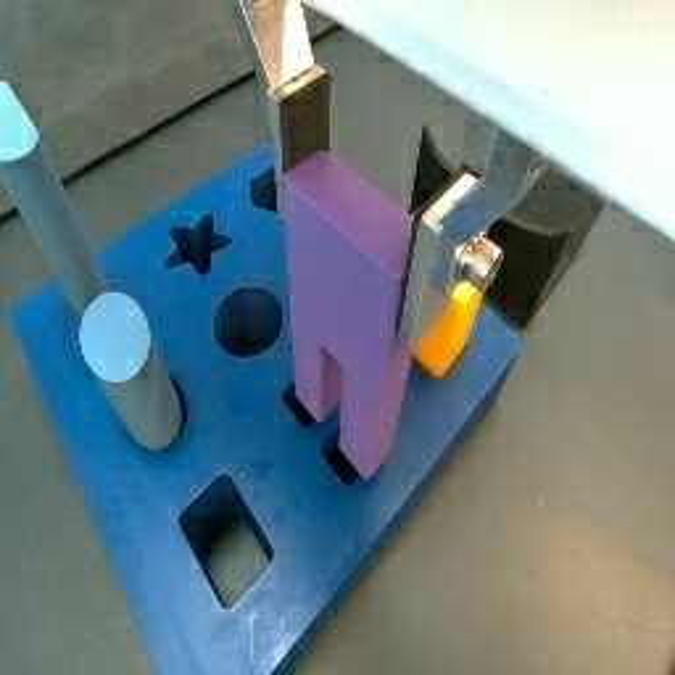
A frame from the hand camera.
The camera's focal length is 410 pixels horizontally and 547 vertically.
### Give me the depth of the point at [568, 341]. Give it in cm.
About 31.3cm

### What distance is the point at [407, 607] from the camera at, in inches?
About 9.0in

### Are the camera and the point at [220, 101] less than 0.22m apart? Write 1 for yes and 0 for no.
0

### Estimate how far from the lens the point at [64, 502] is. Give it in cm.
About 25.3cm

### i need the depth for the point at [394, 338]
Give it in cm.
About 14.3cm

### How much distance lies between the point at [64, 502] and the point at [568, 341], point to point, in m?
About 0.359m

